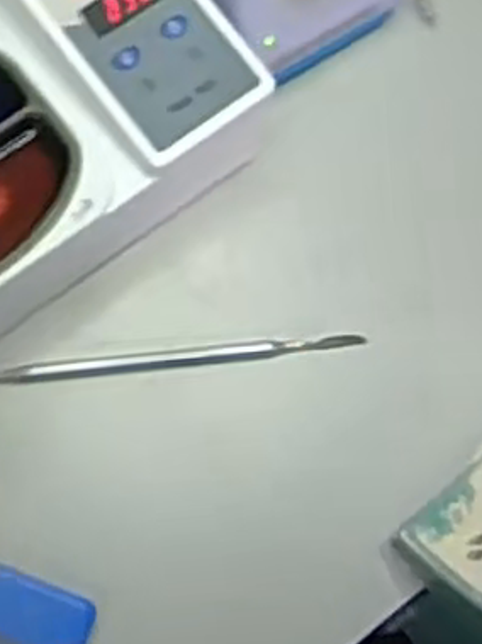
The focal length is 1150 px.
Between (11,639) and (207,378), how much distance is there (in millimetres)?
131

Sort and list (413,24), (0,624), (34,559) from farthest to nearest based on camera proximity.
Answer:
(413,24) → (34,559) → (0,624)

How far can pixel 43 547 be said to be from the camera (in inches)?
17.96

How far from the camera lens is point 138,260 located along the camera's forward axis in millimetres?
472

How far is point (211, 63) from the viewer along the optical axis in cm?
43.6

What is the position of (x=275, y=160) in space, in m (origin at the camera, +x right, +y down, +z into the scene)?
(0.014, -0.069, 0.492)

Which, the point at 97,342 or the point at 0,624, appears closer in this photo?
the point at 0,624

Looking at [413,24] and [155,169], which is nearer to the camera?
[155,169]

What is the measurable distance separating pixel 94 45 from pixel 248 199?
0.098 m

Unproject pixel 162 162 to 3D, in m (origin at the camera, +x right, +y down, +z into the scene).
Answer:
(-0.029, -0.059, 0.423)

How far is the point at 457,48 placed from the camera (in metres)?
0.530

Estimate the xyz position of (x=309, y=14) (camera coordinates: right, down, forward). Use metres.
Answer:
(0.027, -0.125, 0.471)

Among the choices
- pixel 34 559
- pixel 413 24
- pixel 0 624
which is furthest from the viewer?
pixel 413 24

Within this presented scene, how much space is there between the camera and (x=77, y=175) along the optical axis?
1.390ft

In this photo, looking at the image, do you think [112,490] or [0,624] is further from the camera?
[112,490]

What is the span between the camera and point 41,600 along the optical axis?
0.410m

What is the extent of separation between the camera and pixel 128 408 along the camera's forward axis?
466mm

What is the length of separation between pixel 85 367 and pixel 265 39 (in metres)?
0.150

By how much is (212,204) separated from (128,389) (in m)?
0.086

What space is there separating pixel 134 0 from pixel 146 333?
131 mm

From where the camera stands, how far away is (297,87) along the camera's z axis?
49.9cm

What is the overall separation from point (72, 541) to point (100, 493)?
22 millimetres

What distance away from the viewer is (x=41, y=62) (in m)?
0.428
